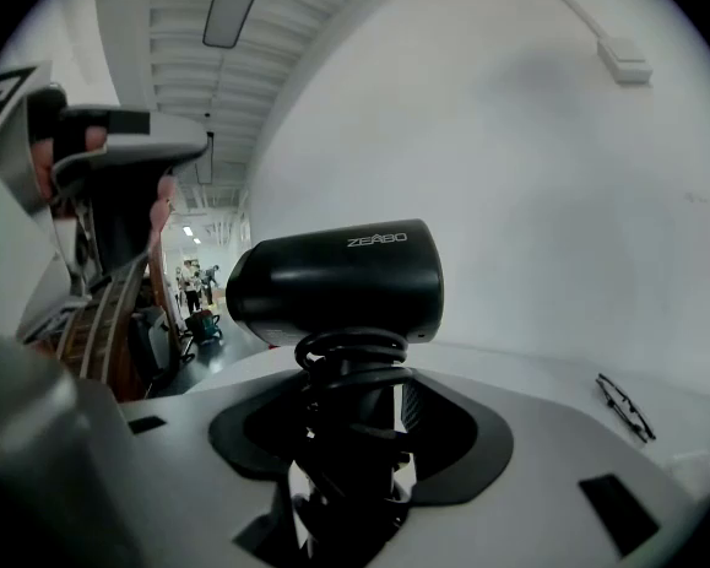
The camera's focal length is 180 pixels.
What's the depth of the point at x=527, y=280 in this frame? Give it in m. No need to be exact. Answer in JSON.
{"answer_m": 0.27}

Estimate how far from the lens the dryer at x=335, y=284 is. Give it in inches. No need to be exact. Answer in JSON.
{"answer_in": 4}

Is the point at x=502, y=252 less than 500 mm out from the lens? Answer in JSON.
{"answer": true}

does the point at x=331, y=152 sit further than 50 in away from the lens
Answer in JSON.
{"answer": false}

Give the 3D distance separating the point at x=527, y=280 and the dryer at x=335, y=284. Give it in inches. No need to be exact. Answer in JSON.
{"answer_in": 15}

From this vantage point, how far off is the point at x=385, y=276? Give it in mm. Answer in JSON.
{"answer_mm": 90}

